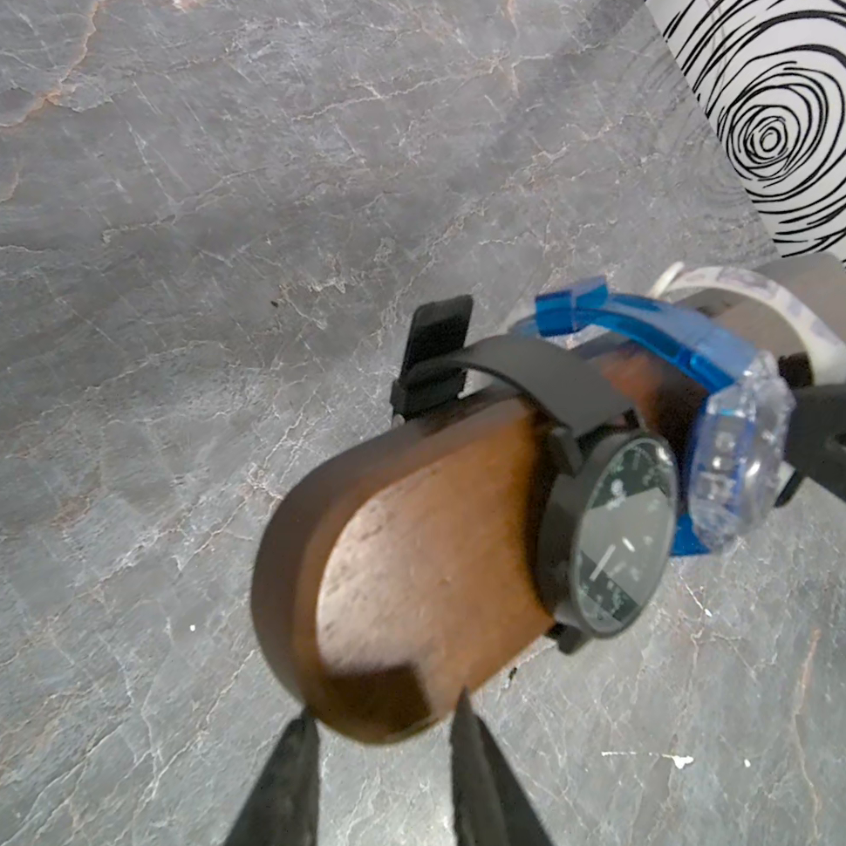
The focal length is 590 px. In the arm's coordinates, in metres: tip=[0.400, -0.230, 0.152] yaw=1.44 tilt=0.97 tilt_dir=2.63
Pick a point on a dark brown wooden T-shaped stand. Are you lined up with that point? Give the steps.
Dark brown wooden T-shaped stand: pixel (397, 602)
Where the gripper would land, going straight down: (384, 740)
Error right in the image ≈ -0.001 m
Error up in the image ≈ 0.019 m
Image right, in the arm's axes = (cos(yaw), sin(yaw)) = (cos(1.44), sin(1.44)) = (0.130, 0.991)
Image up, in the arm's axes = (-sin(yaw), cos(yaw)) = (-0.991, 0.130)
Move = error right * image right + error up * image up = -0.001 * (0.130, 0.991) + 0.019 * (-0.991, 0.130) = (-0.019, 0.001) m
Target = tip + move = (0.400, -0.230) + (-0.019, 0.001) = (0.381, -0.229) m
Distance to move = sqrt((-0.019)^2 + 0.001^2) = 0.019 m
Lined up (within 0.02 m)? 0.019 < 0.02, so yes
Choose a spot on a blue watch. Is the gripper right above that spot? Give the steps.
Blue watch: pixel (733, 474)
Where the gripper would land, going straight down: (384, 740)
Error right in the image ≈ 0.076 m
Error up in the image ≈ 0.047 m
Image right, in the arm's axes = (cos(yaw), sin(yaw)) = (cos(1.44), sin(1.44)) = (0.130, 0.991)
Image up, in the arm's axes = (-sin(yaw), cos(yaw)) = (-0.991, 0.130)
Move = error right * image right + error up * image up = 0.076 * (0.130, 0.991) + 0.047 * (-0.991, 0.130) = (-0.037, 0.081) m
Target = tip + move = (0.400, -0.230) + (-0.037, 0.081) = (0.363, -0.149) m
Distance to move = sqrt((-0.037)^2 + 0.081^2) = 0.089 m
Lined up (within 0.02 m)? 0.089 >= 0.02, so no
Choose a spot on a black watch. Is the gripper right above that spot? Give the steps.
Black watch: pixel (611, 510)
Where the gripper would land, going straight down: (384, 740)
Error right in the image ≈ 0.040 m
Error up in the image ≈ 0.036 m
Image right, in the arm's axes = (cos(yaw), sin(yaw)) = (cos(1.44), sin(1.44)) = (0.130, 0.991)
Image up, in the arm's axes = (-sin(yaw), cos(yaw)) = (-0.991, 0.130)
Move = error right * image right + error up * image up = 0.040 * (0.130, 0.991) + 0.036 * (-0.991, 0.130) = (-0.030, 0.044) m
Target = tip + move = (0.400, -0.230) + (-0.030, 0.044) = (0.370, -0.186) m
Distance to move = sqrt((-0.030)^2 + 0.044^2) = 0.053 m
Lined up (within 0.02 m)? 0.053 >= 0.02, so no
